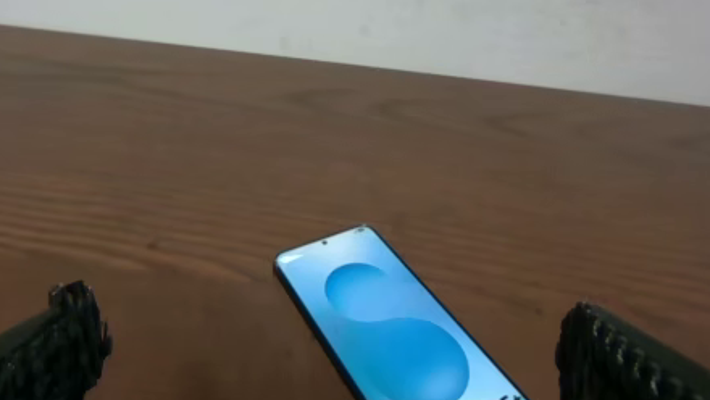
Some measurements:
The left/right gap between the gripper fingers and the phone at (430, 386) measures 51 millimeters right.
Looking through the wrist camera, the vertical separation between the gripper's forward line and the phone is 153 millimeters down.
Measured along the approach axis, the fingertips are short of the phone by 114 millimeters.
